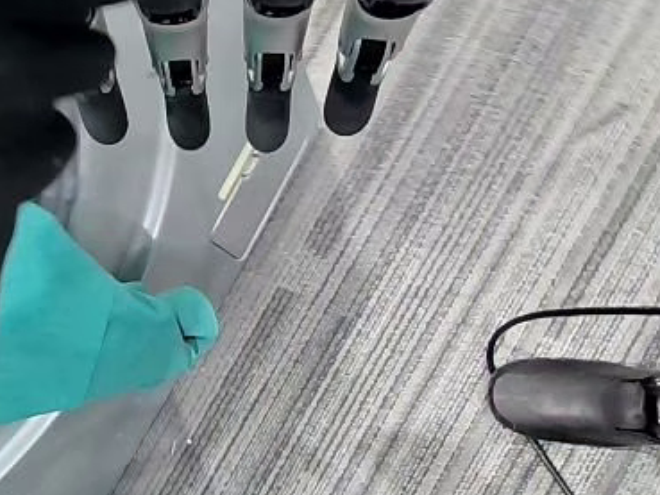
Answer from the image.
Question: checking depth order, the spot at [322, 372] or the spot at [126, 358] nearer the camera?
1) the spot at [126, 358]
2) the spot at [322, 372]
Answer: 1

Question: Depth estimate for the spot at [167, 222], please.
1) 14.6 inches
2) 24.0 inches
3) 8.9 inches
Answer: 1

Question: Kindly provide the distance between the spot at [542, 272] and the spot at [465, 231].
1) 2.7 inches
2) 1.6 inches
Answer: 1

Question: what is distance of the spot at [283, 283] to the camera
1) 33.4 inches
2) 21.6 inches
Answer: 2

